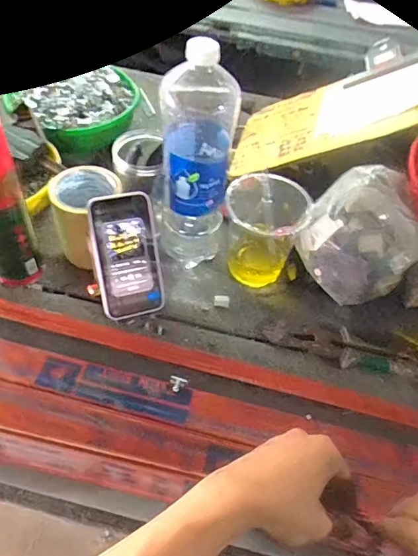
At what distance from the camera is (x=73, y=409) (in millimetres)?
510

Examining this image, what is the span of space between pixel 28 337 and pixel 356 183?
455mm

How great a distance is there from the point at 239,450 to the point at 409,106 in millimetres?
465

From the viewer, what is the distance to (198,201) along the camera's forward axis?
0.56 m

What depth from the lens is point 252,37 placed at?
49.25 inches

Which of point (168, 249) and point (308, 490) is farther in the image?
point (168, 249)

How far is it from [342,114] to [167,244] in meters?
0.32

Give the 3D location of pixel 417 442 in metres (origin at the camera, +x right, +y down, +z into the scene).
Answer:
(0.250, 0.198, 0.531)

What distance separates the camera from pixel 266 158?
0.69 metres

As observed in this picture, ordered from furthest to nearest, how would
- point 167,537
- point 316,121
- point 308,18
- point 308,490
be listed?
point 308,18, point 316,121, point 308,490, point 167,537

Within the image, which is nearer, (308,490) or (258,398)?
(308,490)

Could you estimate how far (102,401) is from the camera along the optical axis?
52.0 centimetres

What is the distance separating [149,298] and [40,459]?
25.3 centimetres

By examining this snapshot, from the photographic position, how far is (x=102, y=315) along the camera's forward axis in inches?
23.86

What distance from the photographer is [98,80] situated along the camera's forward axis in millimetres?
772

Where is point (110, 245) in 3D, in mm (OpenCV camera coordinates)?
(-127, -41, 572)

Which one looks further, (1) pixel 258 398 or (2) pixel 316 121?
(2) pixel 316 121

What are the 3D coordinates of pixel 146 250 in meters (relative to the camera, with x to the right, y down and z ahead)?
(-0.084, -0.037, 0.594)

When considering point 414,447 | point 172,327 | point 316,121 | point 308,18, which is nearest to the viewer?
point 414,447

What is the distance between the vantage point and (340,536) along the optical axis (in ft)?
1.25

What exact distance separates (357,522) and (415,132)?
1.421ft

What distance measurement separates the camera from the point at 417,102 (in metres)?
0.55

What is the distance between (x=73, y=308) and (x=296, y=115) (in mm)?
473
